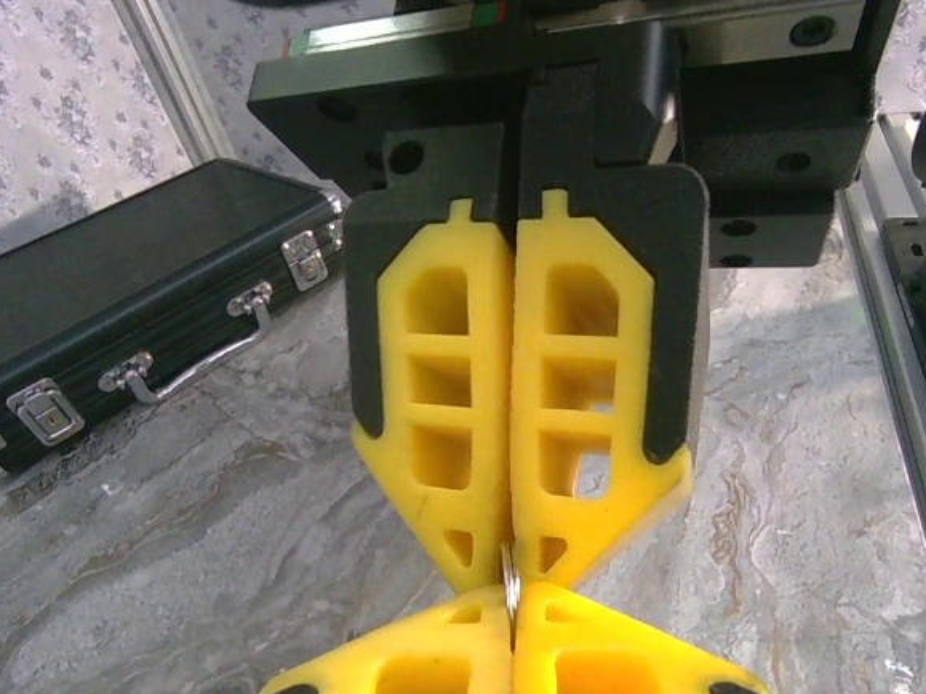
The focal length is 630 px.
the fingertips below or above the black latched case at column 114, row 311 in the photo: below
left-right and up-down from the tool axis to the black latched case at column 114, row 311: 252 mm to the left, then 57 mm down
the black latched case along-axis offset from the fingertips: 308 mm
